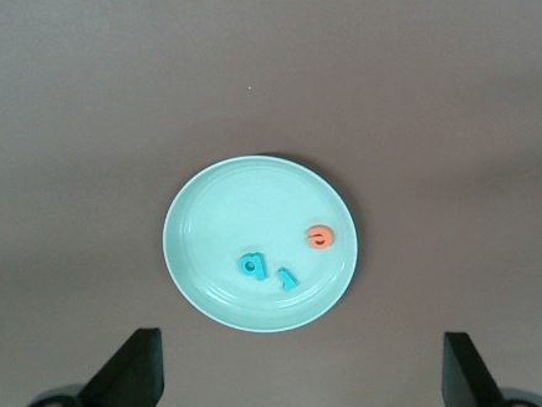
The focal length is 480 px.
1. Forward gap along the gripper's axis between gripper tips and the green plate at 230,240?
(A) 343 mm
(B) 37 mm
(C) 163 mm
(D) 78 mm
(A)
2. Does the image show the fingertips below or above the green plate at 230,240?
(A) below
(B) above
(A)
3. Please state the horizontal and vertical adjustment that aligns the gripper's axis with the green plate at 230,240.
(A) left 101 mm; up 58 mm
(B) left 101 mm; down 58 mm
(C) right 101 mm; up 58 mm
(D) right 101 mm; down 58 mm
(B)
